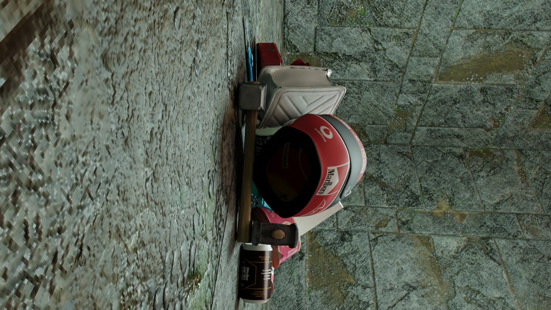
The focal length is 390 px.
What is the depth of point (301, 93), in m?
0.857
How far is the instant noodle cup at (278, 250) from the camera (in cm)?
108.7
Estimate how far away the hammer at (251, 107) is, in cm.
79.0
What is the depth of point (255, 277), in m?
0.883
